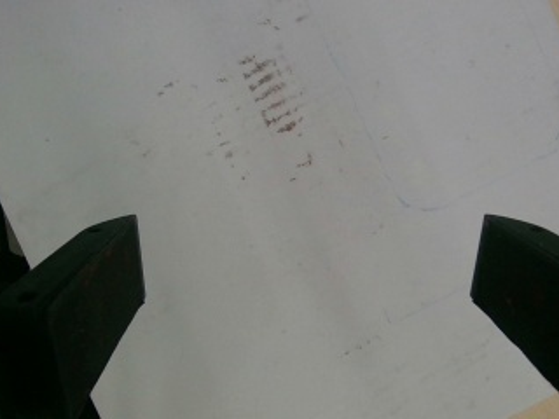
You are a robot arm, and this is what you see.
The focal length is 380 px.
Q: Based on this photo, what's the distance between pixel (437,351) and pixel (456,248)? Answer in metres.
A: 0.091 metres
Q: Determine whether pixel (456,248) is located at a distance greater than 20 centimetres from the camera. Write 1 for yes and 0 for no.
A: 1
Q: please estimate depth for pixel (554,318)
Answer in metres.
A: 0.071 metres
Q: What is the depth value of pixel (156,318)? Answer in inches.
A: 12.2 inches
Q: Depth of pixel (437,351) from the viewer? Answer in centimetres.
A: 33.1 centimetres
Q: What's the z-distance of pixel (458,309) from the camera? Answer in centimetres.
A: 33.3 centimetres
